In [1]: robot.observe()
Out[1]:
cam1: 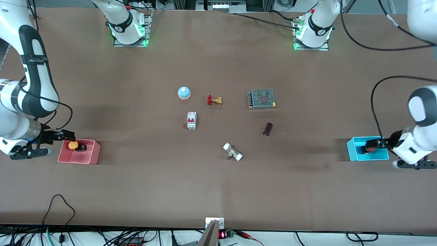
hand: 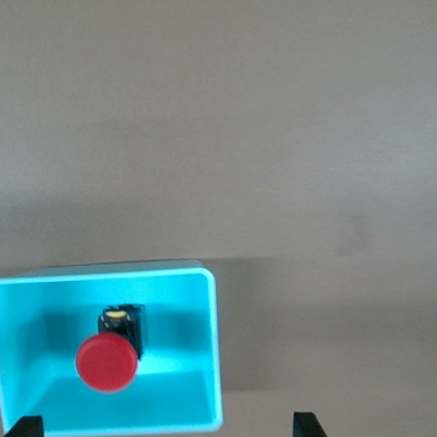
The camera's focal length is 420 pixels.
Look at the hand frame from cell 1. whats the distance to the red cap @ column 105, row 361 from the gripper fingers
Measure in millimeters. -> 102mm
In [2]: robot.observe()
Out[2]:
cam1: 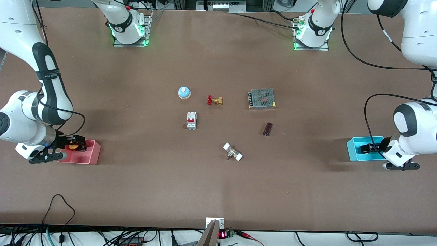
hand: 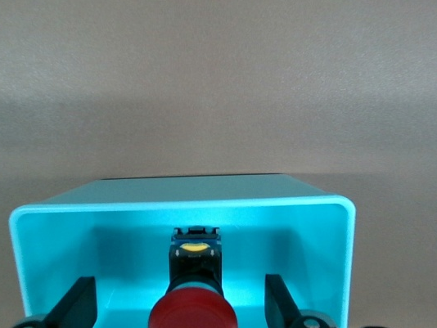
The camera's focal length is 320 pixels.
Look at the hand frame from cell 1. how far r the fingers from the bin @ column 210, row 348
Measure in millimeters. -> 107mm
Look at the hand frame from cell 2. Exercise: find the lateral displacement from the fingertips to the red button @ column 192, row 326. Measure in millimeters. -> right 7mm
